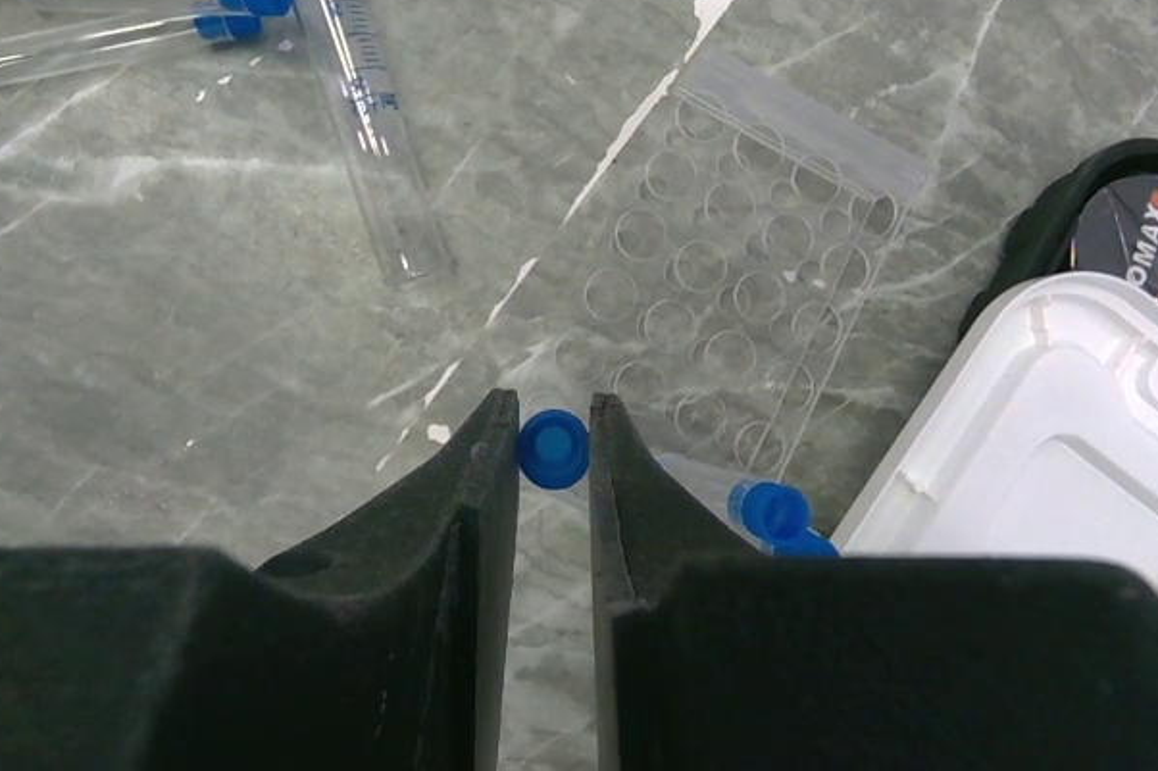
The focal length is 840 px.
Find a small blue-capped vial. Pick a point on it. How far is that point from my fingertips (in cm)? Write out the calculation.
Where the fingertips would meet: pixel (554, 410), depth ≈ 14.9 cm
Small blue-capped vial: pixel (553, 448), depth ≈ 13.7 cm
Ahead = object depth - fingertip depth = 13.7 - 14.9 = -1.2 cm
Right of the fingertips ≈ 0.0 cm
Down from the fingertips ≈ 0.5 cm
Total distance = √(ahead² + right² + down²) = √((-1.2)² + 0.0² + 0.5²) = 1.3 cm
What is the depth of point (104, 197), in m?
0.247
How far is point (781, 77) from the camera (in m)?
0.274
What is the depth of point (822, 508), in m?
0.268
